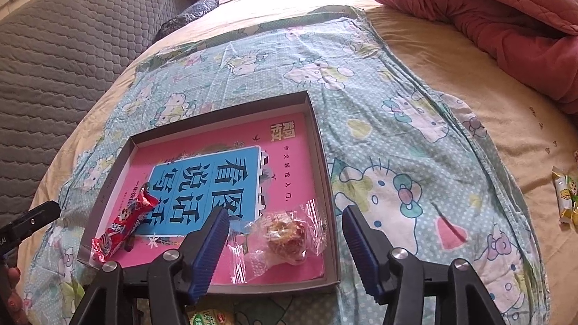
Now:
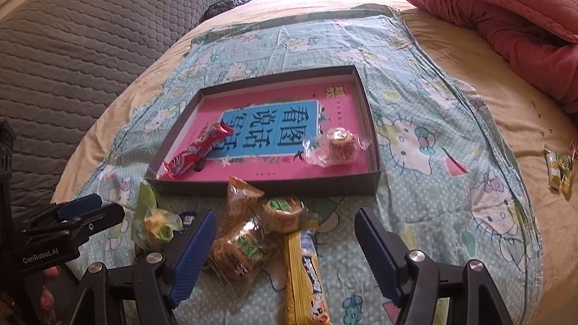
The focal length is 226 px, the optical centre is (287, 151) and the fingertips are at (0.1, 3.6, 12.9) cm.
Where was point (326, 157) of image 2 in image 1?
[264, 254]
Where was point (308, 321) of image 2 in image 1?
out of view
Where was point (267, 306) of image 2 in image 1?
out of view
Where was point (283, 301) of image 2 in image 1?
out of view
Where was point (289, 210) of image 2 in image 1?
out of view
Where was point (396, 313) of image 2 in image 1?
out of view
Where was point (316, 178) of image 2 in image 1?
[249, 293]
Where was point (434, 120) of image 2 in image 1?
[419, 160]
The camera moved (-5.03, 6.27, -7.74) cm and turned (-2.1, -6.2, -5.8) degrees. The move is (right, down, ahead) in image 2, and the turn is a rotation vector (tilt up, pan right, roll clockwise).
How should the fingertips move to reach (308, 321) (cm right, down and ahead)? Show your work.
Match in image 1: out of view, so can't triangulate
Depth by eye ≈ 13.4 cm
Right of the camera ≈ 1.6 cm
Down from the camera ≈ 12.7 cm
Offset = (right, down, depth) − fingertips = (1.6, 12.7, 13.4) − (0.1, 3.6, 12.9) = (1.5, 9.1, 0.5) cm
Between the fingers? no
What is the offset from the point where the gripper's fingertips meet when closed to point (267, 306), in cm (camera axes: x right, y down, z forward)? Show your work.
Match in image 1: out of view, so can't triangulate
Depth by eye ≈ 16.5 cm
Right of the camera ≈ -1.7 cm
Down from the camera ≈ 13.7 cm
Offset = (right, down, depth) − fingertips = (-1.7, 13.7, 16.5) − (0.1, 3.6, 12.9) = (-1.8, 10.1, 3.6) cm
Between the fingers? no
